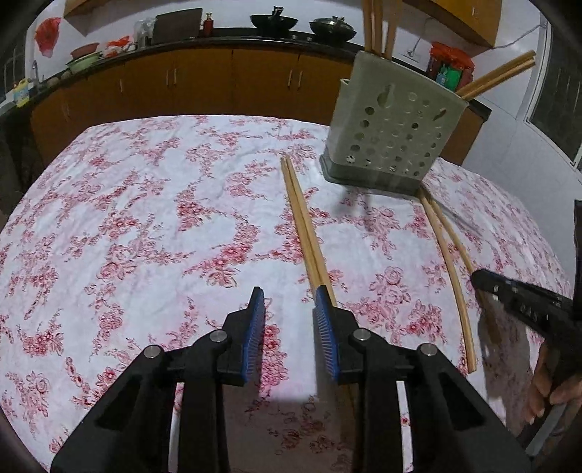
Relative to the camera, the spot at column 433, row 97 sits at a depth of 15.1 cm.
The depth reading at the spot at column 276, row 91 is 113.1 cm.
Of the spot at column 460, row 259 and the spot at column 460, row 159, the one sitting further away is the spot at column 460, row 159.
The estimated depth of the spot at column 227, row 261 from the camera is 15.3 cm.
